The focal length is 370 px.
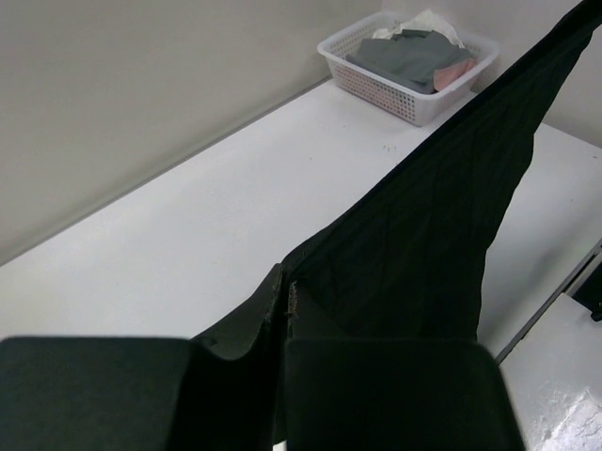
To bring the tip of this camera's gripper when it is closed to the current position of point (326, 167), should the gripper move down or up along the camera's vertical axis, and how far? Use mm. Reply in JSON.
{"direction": "up", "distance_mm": 145}

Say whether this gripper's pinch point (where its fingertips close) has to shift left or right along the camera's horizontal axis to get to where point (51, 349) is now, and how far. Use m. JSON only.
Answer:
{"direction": "left", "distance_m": 0.017}

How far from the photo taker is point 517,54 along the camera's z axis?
0.790m

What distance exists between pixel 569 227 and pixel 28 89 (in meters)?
0.932

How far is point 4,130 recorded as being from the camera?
598 mm

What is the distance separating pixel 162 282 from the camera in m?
0.644

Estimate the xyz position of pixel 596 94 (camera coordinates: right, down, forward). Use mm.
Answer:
(579, -264, 716)

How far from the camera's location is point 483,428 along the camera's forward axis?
0.029 metres

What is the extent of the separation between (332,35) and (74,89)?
0.596 m

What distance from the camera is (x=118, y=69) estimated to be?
0.659 metres

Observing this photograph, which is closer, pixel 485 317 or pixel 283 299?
pixel 283 299

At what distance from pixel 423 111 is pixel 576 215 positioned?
34.2 cm

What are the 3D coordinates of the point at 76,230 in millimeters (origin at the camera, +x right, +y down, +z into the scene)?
(-452, 3, 738)

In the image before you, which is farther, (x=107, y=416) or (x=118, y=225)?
(x=118, y=225)

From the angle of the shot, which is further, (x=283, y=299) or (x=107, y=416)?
(x=283, y=299)

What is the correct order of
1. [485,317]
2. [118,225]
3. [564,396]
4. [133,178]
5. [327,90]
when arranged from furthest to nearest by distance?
1. [327,90]
2. [133,178]
3. [118,225]
4. [485,317]
5. [564,396]

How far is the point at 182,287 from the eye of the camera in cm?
63.3

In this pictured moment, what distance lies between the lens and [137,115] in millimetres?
733

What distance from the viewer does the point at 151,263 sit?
67.1 cm

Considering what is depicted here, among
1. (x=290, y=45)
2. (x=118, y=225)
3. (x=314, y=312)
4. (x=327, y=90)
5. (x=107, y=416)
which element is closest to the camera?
(x=107, y=416)

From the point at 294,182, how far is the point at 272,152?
111mm

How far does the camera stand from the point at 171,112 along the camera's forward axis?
0.779 meters

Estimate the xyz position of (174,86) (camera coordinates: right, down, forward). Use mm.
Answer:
(-258, -290, 749)

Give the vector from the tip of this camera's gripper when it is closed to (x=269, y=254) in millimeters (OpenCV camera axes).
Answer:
(-50, 28, 509)

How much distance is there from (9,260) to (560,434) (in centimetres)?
95.8

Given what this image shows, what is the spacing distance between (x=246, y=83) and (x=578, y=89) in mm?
701

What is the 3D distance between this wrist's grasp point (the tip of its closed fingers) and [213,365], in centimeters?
10.8
